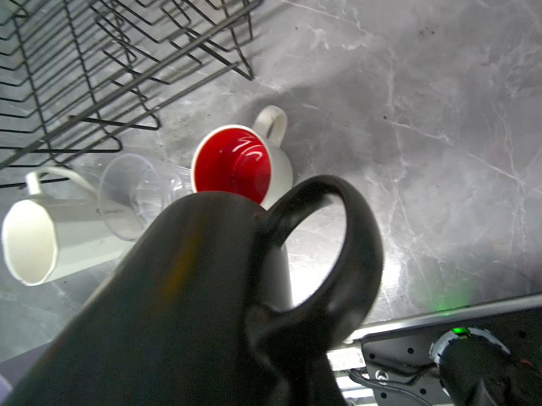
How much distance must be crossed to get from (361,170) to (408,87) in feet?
0.307

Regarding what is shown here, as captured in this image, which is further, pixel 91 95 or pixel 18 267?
pixel 91 95

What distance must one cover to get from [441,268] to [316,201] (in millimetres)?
222

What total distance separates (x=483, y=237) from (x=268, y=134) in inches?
9.34

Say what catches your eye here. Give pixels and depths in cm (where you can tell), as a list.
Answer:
- red-inside mug [236,165]: 28.5 cm
- black mug [195,281]

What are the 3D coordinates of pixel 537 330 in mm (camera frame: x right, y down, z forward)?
(244, 110, 192)

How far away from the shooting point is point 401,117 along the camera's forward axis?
0.757ft

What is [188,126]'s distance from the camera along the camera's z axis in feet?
1.042

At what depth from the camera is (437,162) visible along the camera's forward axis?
222 millimetres

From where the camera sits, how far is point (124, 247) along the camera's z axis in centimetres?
32.2

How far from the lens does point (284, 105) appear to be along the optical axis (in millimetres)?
272

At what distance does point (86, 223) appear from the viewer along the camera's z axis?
26.9 cm

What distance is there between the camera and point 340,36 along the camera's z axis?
24.6 cm

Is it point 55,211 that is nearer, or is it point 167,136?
point 55,211

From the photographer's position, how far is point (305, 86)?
26.2 centimetres

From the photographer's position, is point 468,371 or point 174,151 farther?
point 174,151

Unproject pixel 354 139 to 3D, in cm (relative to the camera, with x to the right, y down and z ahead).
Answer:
(9.5, -6.7, 24.8)

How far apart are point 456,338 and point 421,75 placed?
0.827 feet
